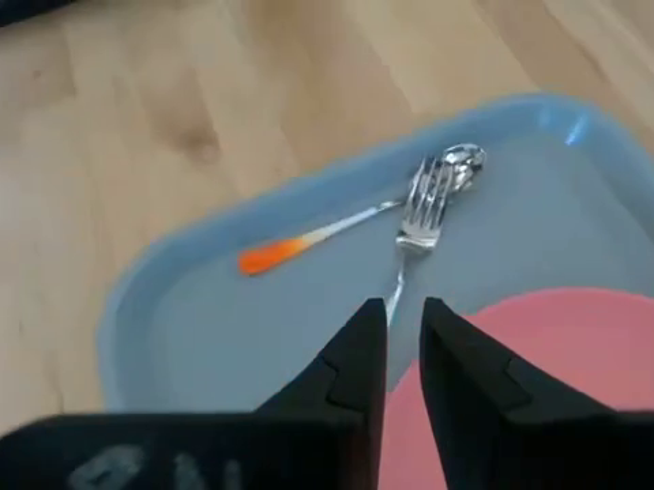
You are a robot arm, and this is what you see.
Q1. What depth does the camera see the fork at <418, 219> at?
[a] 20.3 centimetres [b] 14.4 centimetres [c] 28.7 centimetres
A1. c

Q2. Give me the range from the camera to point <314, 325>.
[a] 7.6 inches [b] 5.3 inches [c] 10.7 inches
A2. c

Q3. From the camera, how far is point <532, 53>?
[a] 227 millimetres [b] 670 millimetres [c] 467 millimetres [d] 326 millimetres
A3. d

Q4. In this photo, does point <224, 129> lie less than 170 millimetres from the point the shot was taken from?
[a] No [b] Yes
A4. a

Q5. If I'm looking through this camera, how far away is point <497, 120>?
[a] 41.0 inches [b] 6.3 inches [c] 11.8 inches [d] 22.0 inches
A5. c

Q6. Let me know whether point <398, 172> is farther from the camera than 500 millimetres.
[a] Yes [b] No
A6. b

